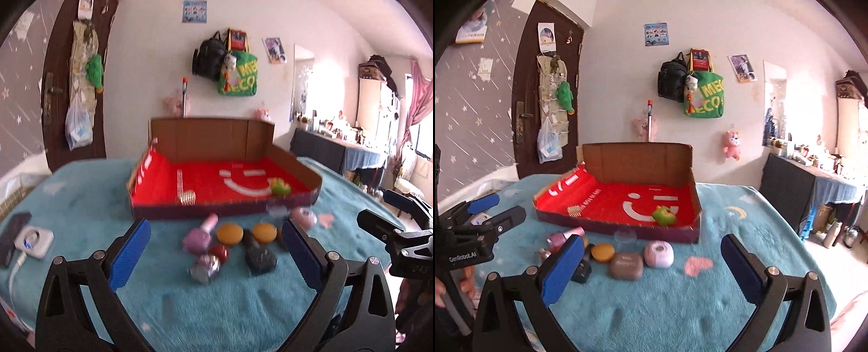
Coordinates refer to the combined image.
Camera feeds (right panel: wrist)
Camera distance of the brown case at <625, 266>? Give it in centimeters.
21.6 cm
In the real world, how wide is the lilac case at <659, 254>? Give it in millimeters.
47 mm
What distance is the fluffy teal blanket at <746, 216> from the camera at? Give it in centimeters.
35.8 cm
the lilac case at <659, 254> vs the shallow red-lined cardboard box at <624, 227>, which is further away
the shallow red-lined cardboard box
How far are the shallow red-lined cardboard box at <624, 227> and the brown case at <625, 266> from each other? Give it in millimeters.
74 mm
